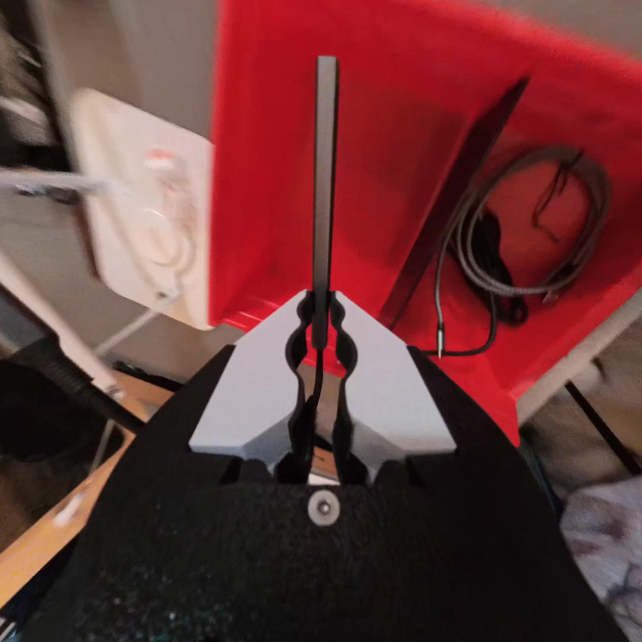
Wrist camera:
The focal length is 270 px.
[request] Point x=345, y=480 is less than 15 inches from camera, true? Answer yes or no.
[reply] Yes
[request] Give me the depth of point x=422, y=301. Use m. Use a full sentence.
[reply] From where the picture was taken, point x=422, y=301 is about 0.280 metres away.
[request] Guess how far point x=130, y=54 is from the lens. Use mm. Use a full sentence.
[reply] From the lens, point x=130, y=54 is about 227 millimetres away.
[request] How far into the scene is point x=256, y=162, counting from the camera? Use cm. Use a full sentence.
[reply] Measured from the camera, point x=256, y=162 is 19.3 centimetres away.
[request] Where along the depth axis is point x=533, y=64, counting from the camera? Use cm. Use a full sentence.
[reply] Measured from the camera, point x=533, y=64 is 12.1 centimetres away.
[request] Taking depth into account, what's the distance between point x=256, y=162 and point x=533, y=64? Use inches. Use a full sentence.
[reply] distance from point x=256, y=162 to point x=533, y=64 is roughly 6.3 inches
